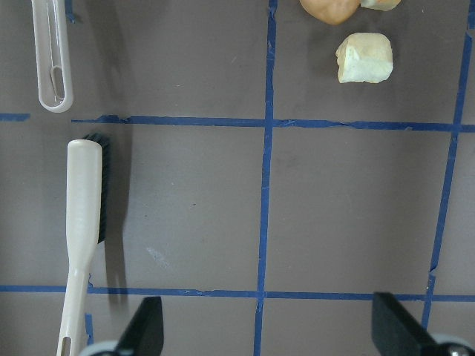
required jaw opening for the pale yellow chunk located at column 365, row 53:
0.058 m
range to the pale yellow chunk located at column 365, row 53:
0.377 m
